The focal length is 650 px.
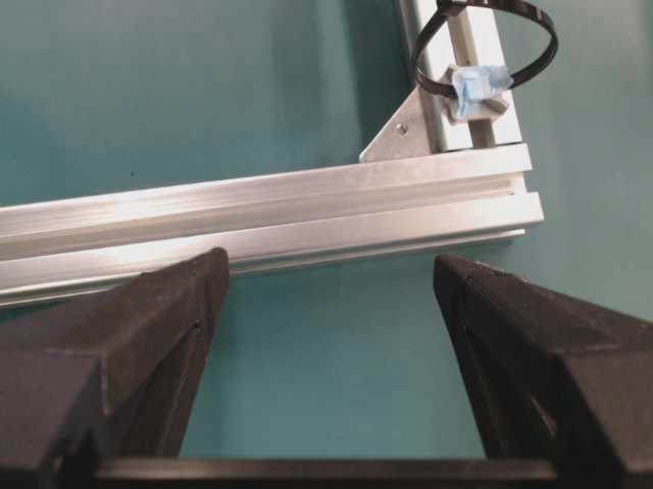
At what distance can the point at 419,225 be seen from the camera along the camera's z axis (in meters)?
0.22

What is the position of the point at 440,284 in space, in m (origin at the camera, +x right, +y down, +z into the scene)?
(0.030, 0.011, 0.157)

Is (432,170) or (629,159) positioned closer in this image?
(432,170)

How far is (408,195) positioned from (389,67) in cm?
6.9

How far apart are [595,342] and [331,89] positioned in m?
0.19

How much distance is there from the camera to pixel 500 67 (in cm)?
22.9

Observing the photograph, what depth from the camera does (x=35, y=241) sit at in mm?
218

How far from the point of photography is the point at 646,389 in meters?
0.09

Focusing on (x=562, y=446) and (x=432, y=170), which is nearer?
(x=562, y=446)

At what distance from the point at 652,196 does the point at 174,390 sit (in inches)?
8.47

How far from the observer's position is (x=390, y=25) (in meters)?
0.28

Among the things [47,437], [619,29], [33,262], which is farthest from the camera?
[619,29]

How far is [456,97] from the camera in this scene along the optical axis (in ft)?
0.75

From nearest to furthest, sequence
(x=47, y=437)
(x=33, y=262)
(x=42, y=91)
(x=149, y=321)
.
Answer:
(x=47, y=437) < (x=149, y=321) < (x=33, y=262) < (x=42, y=91)

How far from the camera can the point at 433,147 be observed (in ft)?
0.77

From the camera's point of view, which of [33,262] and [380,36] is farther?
[380,36]

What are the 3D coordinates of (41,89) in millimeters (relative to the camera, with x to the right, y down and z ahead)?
(-110, -61, 259)

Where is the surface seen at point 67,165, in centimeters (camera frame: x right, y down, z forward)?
(-9.6, -2.9, 25.2)

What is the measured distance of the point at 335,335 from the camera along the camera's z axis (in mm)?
242

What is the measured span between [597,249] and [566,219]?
0.02m

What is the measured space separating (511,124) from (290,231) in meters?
0.09

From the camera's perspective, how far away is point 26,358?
0.10 m

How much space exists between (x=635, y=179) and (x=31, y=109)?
245 millimetres
